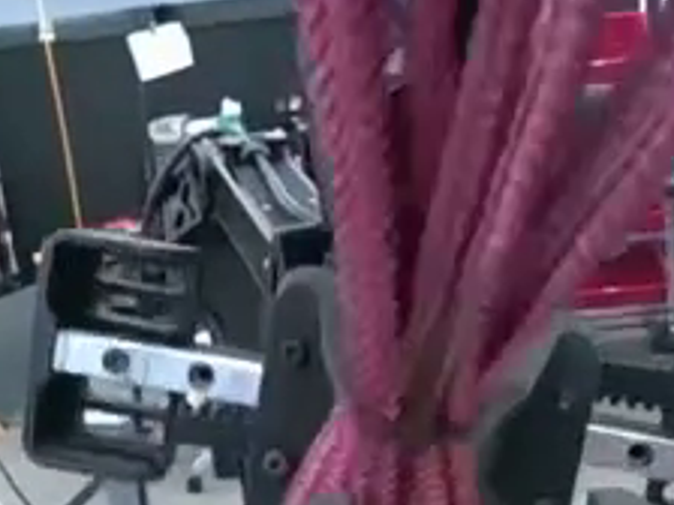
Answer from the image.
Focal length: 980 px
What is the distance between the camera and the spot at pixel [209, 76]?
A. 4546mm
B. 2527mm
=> A. 4546mm
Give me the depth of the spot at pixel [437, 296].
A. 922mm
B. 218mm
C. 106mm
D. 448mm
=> C. 106mm
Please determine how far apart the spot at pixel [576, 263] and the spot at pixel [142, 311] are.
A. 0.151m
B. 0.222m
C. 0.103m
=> A. 0.151m
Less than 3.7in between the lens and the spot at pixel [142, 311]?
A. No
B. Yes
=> A. No
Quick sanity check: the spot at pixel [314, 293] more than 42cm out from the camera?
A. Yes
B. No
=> B. No
